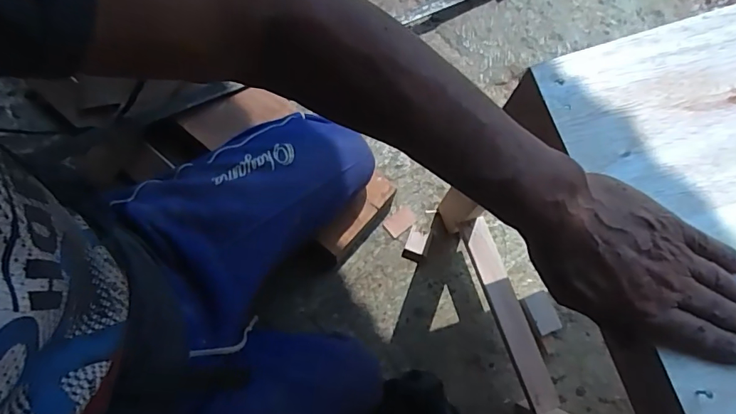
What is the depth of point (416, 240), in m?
0.80
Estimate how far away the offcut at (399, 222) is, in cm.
83.0
